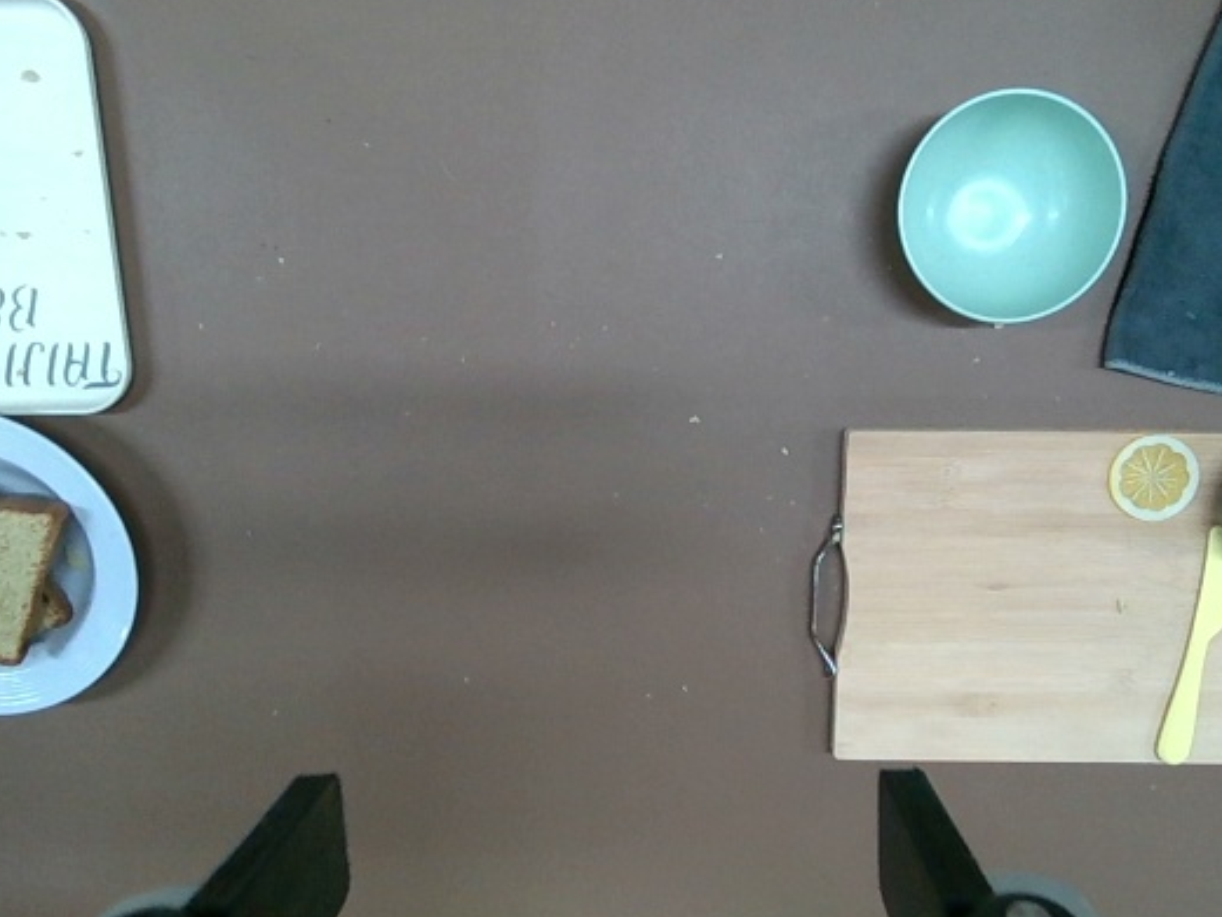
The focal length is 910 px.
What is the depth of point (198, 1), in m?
0.566
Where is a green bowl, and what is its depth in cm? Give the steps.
Pixel: (1014, 184)
Opposite edges: (1013, 90), (1013, 322)
Span in pixels = 322 − 90 = 232 px
Real span ≈ 13.5 cm
Distance from the camera = focal length × real span ÷ span in pixels = 910 × 13.5 ÷ 232 = 53.0 cm
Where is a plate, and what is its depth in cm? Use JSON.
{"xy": [15, 458], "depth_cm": 59.4}
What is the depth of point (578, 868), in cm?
67.7
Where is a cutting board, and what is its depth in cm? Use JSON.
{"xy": [1014, 629], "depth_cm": 61.9}
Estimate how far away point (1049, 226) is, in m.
0.561
